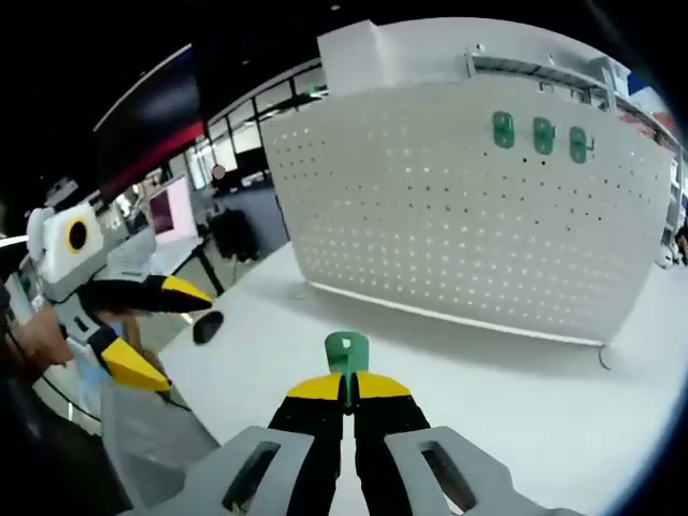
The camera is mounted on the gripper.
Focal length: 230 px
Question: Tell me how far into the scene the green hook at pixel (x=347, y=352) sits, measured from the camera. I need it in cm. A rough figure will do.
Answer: 12 cm.

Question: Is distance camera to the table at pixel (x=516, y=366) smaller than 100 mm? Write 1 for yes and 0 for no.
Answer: 0

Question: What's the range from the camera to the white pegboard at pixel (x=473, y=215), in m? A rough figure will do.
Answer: 0.26 m.

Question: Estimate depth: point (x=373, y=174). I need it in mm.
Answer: 304 mm.

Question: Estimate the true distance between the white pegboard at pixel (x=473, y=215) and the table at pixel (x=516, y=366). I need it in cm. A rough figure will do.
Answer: 24 cm.

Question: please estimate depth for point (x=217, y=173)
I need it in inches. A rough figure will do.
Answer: 99 in.

